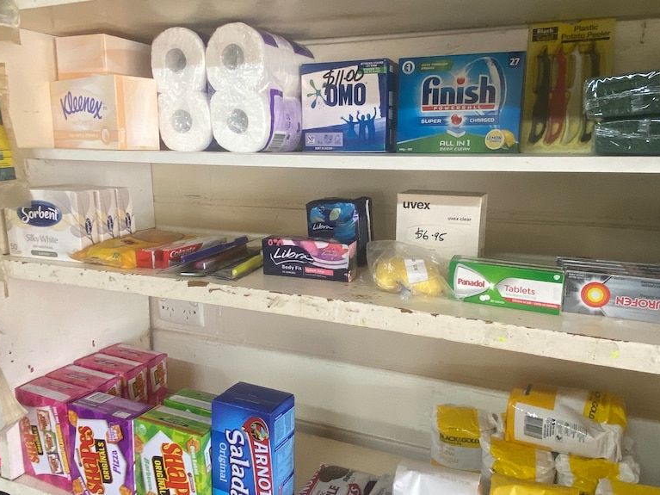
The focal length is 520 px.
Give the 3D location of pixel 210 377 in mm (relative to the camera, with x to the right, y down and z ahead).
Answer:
(-297, 323, 1305)

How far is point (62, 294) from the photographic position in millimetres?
1110

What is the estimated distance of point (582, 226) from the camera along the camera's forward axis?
91cm

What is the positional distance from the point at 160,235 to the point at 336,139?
43 cm

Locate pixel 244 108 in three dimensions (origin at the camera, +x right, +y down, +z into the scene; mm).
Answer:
(-140, -229, 862)

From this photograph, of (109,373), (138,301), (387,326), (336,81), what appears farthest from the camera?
(138,301)

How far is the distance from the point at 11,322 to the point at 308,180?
2.09 feet

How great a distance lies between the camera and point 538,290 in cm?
70

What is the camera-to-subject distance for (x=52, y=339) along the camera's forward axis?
109cm

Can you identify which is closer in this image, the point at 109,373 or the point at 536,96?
the point at 536,96

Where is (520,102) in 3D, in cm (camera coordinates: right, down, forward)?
(28, -21, 77)

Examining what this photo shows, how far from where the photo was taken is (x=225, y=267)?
35.3 inches

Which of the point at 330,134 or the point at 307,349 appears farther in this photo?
the point at 307,349

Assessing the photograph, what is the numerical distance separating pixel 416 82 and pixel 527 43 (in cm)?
22

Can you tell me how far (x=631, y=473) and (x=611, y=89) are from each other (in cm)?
57

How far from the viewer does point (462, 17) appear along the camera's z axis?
853 millimetres

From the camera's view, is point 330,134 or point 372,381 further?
point 372,381

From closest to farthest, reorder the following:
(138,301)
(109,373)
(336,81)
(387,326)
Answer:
1. (387,326)
2. (336,81)
3. (109,373)
4. (138,301)

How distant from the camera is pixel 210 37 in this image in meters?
0.90

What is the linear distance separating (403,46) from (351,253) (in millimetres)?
419

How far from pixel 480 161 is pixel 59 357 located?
0.94m

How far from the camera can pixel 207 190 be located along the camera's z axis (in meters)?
1.20

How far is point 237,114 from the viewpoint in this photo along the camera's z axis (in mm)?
879
